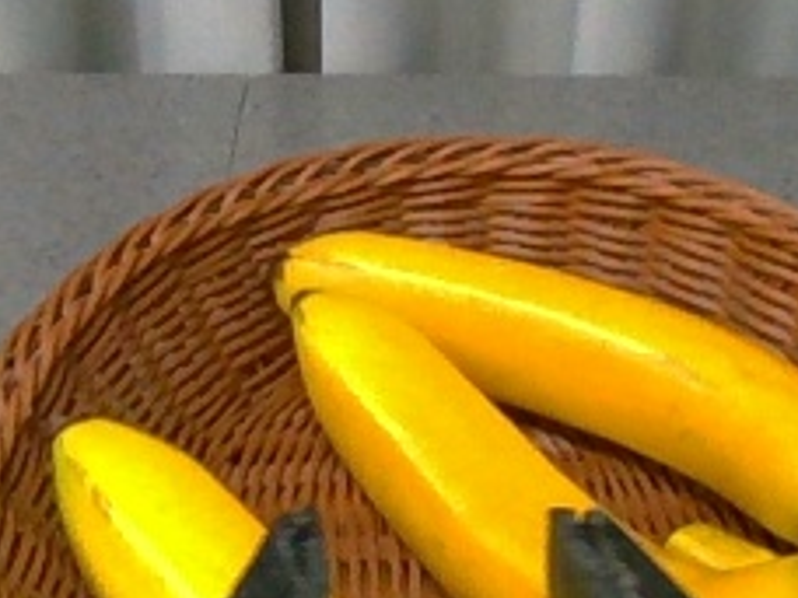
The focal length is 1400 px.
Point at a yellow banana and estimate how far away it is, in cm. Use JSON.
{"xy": [575, 351], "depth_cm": 39.4}
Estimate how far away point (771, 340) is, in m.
0.411
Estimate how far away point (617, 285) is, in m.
0.441
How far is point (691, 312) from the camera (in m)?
0.432
